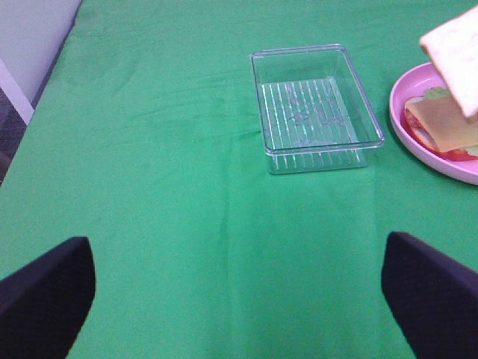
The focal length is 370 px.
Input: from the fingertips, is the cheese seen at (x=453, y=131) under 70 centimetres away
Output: Yes
